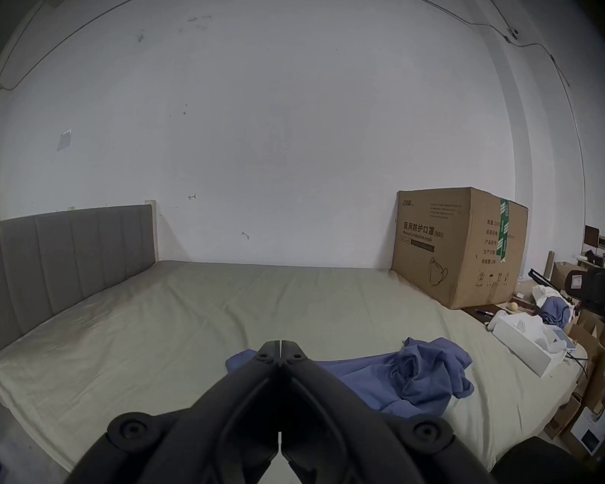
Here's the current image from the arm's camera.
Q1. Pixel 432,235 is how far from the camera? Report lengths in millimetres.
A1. 924 millimetres

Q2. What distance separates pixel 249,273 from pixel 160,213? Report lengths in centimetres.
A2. 72 centimetres

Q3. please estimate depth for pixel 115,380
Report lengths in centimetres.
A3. 26 centimetres

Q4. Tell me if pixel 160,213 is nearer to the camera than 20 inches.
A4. nope

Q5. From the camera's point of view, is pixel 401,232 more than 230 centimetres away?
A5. nope

